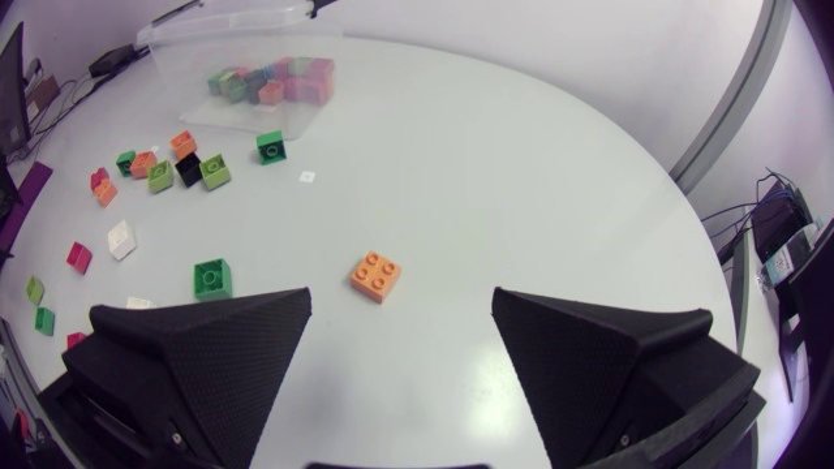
Q1. Planning a pinch grasp: is the orange duplo brick at x=374, y=275 narrower than the 80 millimeters finger gap? Write 1 for yes and 0 for no.
A1. 1

Q2. Please tell me the depth of the orange duplo brick at x=374, y=275 as seen from the camera. No need to be exact. Tell me briefly.
A2. Approximately 240 millimeters.

